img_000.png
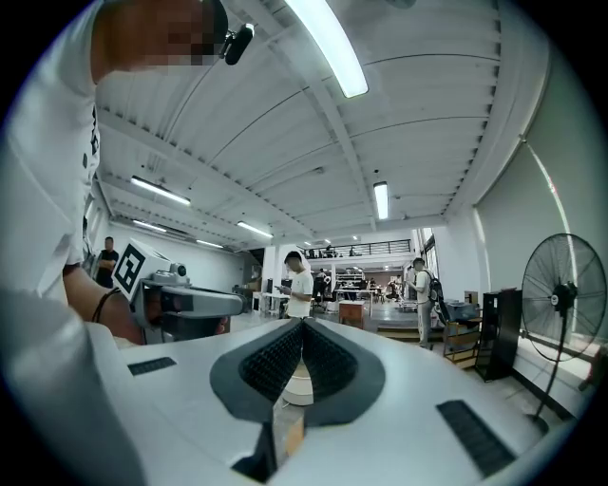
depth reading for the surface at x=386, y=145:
4.7 feet
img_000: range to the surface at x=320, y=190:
8.4 feet
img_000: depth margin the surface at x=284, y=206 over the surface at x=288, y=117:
6.2 feet
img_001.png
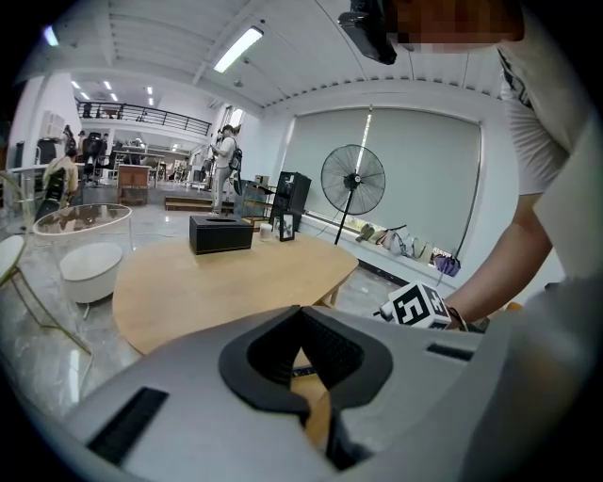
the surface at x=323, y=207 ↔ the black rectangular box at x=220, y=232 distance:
7.6 feet
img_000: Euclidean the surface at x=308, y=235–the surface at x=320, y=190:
6.8 feet
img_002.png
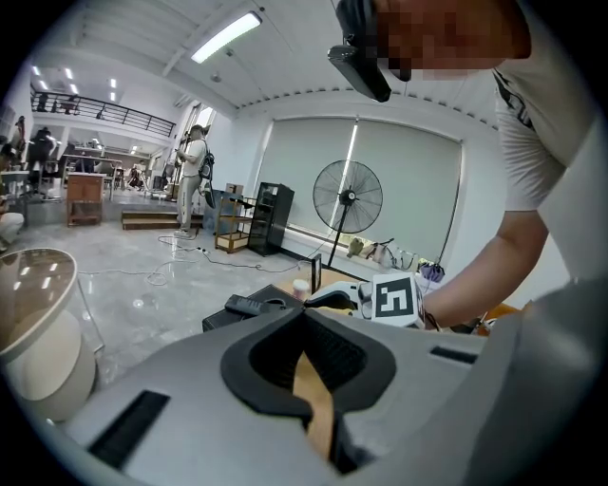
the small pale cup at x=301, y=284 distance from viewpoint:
1.6 feet
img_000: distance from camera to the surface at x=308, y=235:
14.9 feet
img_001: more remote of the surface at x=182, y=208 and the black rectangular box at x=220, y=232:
The surface at x=182, y=208
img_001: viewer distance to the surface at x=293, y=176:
7.0 feet
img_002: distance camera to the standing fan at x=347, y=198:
4.9 feet
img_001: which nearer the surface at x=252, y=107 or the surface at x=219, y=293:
The surface at x=219, y=293
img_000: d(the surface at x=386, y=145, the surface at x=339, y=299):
13.9 feet
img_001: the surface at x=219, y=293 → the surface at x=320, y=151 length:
9.5 feet
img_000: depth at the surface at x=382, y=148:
4.9 feet
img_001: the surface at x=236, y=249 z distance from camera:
1.6 feet
